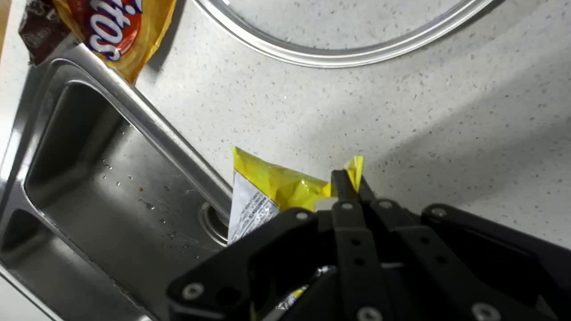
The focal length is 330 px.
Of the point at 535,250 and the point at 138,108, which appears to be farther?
the point at 138,108

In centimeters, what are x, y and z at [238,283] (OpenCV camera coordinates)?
(-1.3, 3.4, 8.6)

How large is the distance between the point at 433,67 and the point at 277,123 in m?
0.14

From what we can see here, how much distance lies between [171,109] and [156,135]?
0.156 feet

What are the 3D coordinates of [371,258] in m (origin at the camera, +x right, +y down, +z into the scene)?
(0.022, 0.027, 0.087)

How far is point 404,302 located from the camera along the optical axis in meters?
0.08

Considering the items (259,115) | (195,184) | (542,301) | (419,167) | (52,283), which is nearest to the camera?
(542,301)

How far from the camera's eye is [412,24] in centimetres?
21.8

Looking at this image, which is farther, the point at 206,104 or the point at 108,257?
the point at 108,257

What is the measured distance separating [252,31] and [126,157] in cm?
45.4

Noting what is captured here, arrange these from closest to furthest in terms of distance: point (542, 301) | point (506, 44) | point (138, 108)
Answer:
1. point (542, 301)
2. point (506, 44)
3. point (138, 108)

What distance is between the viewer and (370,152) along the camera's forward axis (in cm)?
27.8

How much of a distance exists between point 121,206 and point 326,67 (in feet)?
1.94

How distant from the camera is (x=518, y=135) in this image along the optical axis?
22.9cm

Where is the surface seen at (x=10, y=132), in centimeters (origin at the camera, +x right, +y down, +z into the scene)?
(-40.4, -3.5, 47.3)

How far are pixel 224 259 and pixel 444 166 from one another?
0.718 feet

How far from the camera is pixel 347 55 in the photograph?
242mm

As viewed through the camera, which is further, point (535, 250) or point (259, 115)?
point (259, 115)

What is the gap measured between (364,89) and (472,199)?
0.13 meters

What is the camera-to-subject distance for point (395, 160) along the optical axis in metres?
0.27

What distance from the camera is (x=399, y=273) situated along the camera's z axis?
0.302ft

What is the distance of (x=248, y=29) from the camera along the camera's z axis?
0.26 metres

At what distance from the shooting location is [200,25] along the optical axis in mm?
276
